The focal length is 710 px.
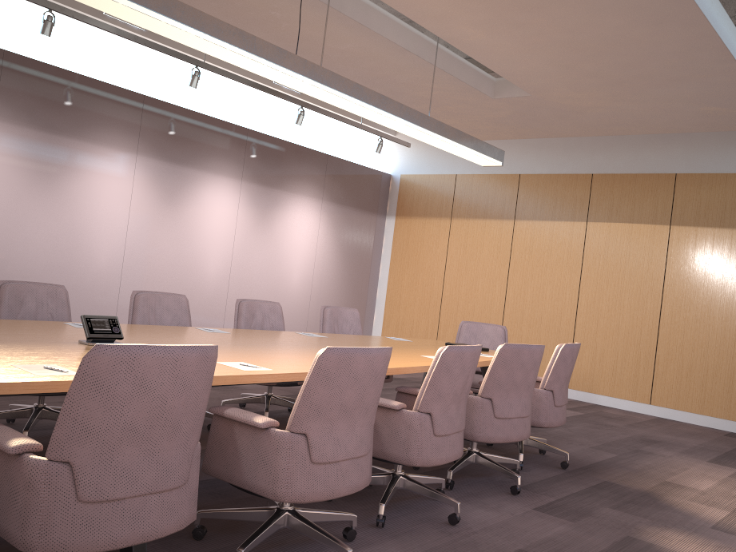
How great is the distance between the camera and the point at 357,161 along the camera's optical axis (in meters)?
11.5

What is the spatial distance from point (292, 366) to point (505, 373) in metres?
1.47

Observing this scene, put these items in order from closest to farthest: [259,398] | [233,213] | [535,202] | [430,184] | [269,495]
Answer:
[269,495], [259,398], [233,213], [535,202], [430,184]

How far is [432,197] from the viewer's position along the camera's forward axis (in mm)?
11136

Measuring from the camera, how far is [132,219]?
8.13m

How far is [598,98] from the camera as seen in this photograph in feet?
20.6

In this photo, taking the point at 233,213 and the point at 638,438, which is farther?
the point at 233,213

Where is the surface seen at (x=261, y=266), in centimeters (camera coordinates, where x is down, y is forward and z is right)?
(-13, 970, -145)

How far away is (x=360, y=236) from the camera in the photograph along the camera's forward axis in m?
11.2

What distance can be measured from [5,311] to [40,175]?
3231 mm

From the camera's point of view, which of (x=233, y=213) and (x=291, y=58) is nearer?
(x=291, y=58)

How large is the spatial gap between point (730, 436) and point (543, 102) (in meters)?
4.34

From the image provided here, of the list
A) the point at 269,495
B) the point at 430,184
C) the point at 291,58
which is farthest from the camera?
the point at 430,184

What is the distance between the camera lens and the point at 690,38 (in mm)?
4701

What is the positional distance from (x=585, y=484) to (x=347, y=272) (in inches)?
259

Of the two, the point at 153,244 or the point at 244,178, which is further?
the point at 244,178

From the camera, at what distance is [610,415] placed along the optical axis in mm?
8345

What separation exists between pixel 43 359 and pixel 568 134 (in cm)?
628

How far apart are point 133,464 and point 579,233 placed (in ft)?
27.2

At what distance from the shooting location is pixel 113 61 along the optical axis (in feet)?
26.7

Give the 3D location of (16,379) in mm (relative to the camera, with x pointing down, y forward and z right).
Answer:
(348, 2392, -1177)

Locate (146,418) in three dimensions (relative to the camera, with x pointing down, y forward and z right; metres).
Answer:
(0.44, 2.18, -0.68)

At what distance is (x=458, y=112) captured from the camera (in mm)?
7367
